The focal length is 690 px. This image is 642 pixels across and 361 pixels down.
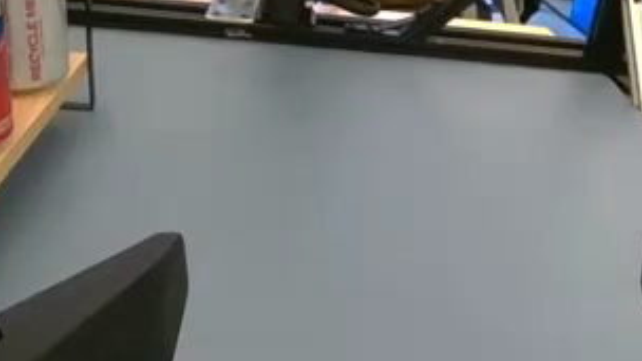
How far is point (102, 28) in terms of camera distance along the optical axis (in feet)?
2.409

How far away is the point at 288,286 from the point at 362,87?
321 mm

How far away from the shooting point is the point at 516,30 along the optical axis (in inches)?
31.39

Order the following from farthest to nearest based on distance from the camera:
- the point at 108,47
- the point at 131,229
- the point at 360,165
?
the point at 108,47 → the point at 360,165 → the point at 131,229

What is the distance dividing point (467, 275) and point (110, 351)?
33.9 centimetres

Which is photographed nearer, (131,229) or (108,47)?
(131,229)

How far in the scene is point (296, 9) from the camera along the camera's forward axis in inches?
28.92

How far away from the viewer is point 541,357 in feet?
1.134

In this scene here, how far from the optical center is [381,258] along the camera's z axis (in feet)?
1.337

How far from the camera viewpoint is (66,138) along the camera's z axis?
0.502 m

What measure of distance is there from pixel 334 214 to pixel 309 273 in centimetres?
6.7

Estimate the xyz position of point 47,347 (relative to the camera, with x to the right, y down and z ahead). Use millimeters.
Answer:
(-27, 16, 70)

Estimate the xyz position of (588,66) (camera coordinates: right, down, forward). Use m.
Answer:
(0.311, -0.133, 0.776)

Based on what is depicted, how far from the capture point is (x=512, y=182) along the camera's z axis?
0.511 meters

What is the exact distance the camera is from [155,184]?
45.6 cm

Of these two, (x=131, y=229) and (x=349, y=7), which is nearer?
(x=131, y=229)

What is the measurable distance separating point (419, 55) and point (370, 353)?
486 millimetres

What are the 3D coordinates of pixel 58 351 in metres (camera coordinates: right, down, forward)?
(-0.027, 0.017, 0.071)

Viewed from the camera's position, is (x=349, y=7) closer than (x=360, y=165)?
No

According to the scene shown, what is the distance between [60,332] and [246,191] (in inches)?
15.23

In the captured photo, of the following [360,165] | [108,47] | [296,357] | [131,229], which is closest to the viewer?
[296,357]

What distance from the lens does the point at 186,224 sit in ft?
1.375

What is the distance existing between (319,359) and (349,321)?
3.2 centimetres
